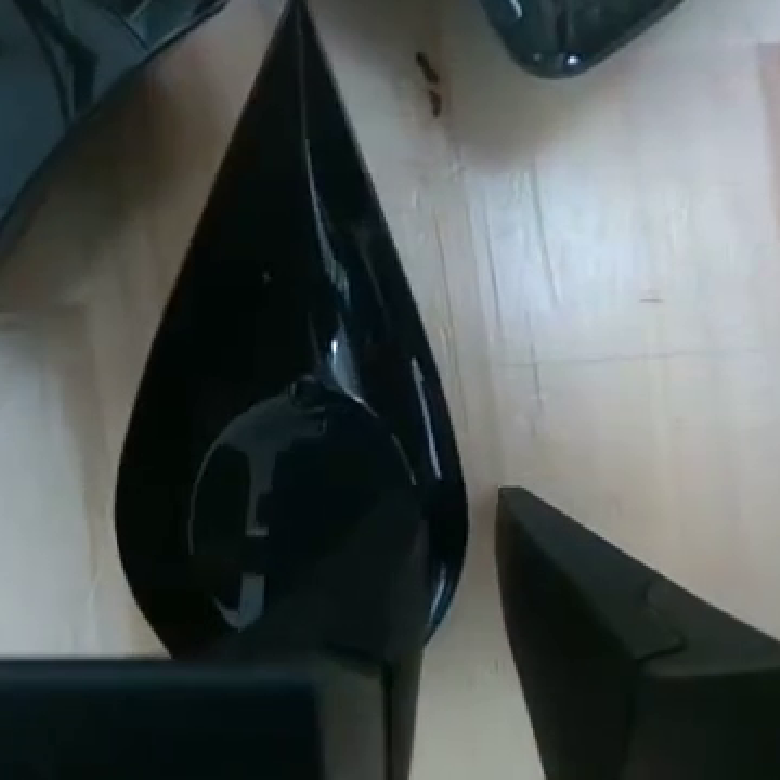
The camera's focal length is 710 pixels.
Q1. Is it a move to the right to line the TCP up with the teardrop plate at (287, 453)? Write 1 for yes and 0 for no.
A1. 0

